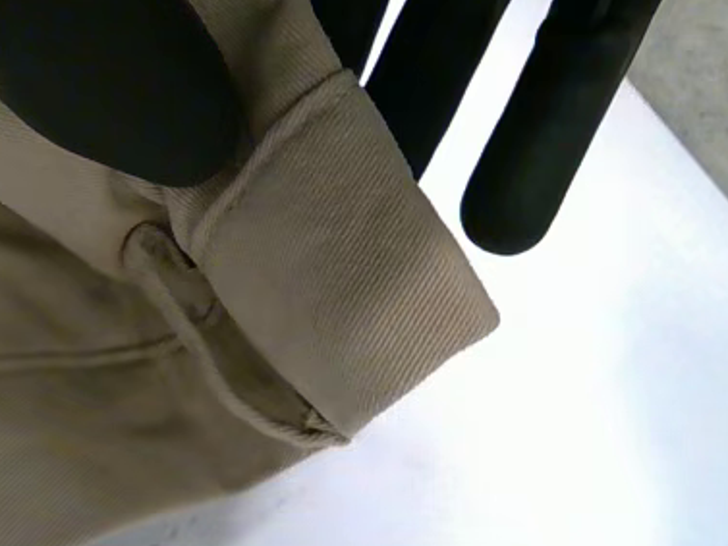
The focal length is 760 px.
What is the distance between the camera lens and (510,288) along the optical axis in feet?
1.10

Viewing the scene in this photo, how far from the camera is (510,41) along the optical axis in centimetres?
50.7

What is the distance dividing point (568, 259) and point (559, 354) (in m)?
0.07

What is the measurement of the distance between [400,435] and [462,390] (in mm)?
40

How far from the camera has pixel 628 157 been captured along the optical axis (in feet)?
1.73

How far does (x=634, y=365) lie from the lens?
368 millimetres

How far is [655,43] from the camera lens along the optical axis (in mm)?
623

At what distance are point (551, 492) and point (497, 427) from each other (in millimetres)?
29

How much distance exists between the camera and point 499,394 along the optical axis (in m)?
0.29

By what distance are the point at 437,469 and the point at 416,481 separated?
0.037ft

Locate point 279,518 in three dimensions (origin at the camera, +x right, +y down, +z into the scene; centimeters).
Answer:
(-2.3, 6.5, 20.5)

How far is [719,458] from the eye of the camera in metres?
0.37

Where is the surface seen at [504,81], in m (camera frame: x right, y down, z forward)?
(0.083, -0.114, 0.460)

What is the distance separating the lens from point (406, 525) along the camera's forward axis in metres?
0.23

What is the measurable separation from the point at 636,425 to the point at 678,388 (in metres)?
0.06

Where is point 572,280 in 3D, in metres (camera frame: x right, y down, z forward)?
(0.098, 0.003, 0.375)

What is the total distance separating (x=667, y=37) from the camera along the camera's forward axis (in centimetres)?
61.7

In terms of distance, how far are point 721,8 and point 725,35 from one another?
0.02 m
